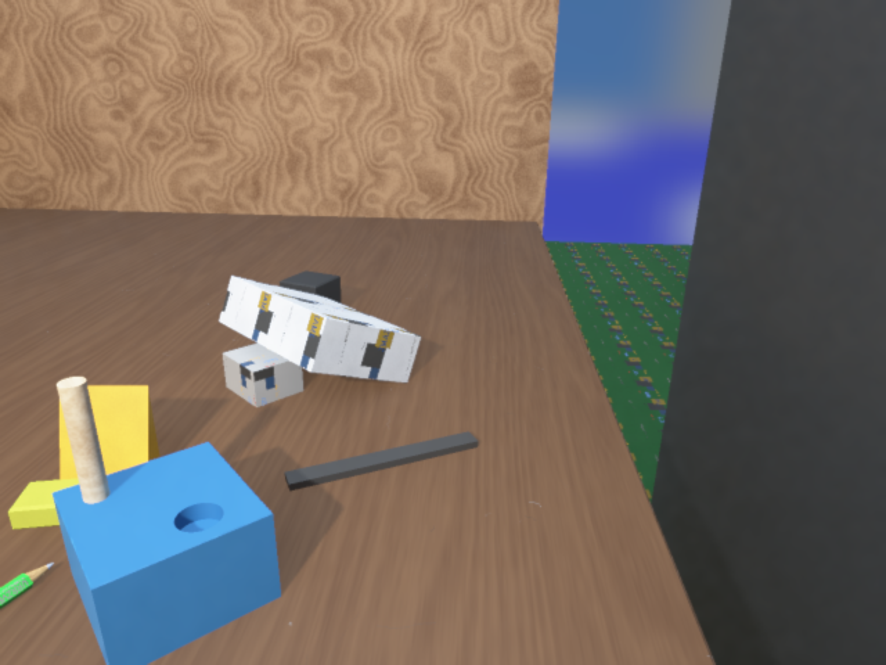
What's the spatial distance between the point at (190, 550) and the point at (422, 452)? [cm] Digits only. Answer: 17
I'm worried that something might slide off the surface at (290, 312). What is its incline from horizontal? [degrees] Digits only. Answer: 66
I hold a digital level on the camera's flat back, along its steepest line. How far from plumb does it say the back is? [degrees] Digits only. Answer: 21
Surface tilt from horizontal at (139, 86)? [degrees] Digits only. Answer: 90
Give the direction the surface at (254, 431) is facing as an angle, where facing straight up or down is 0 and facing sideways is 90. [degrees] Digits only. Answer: 0
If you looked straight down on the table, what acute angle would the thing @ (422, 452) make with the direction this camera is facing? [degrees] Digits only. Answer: 65
